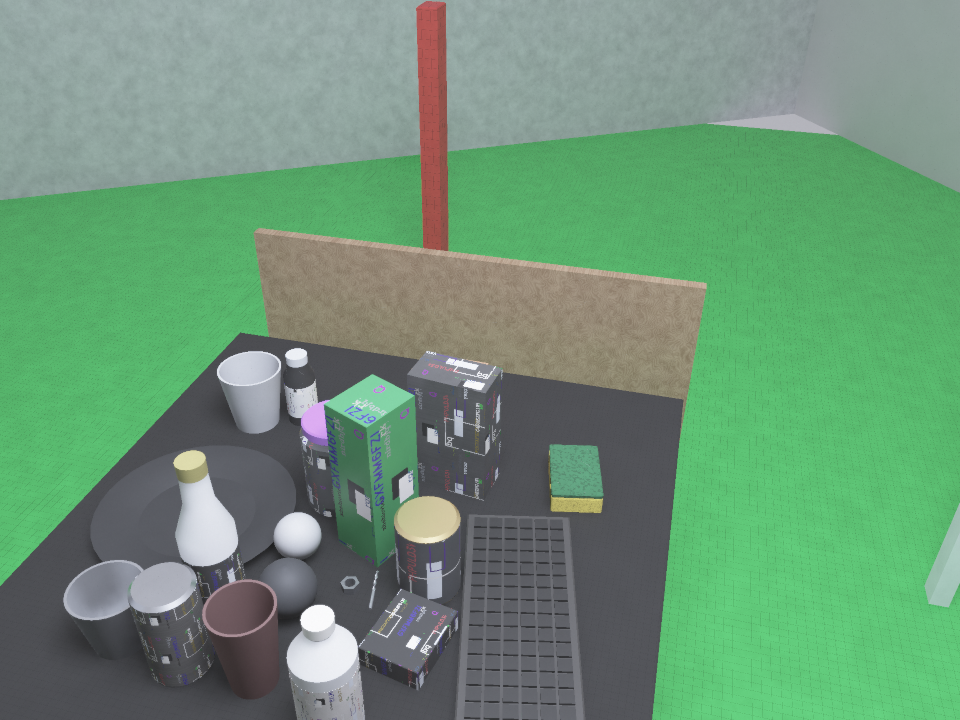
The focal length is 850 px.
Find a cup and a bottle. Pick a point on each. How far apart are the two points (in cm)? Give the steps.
Cup: pixel (250, 649), depth ≈ 82.7 cm
Bottle: pixel (205, 528), depth ≈ 86.1 cm
Difference across the image ≈ 12.3 cm
Depth difference = 86.1 − 82.7 = 3.4 cm
Total distance = √(difference across the image² + depth difference²) = √(12.3² + 3.4²) = 12.8 cm
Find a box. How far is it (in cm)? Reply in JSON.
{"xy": [457, 423], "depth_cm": 107.7}
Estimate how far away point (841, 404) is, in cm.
273.3
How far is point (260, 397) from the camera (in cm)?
120.5
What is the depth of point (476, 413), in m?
1.057
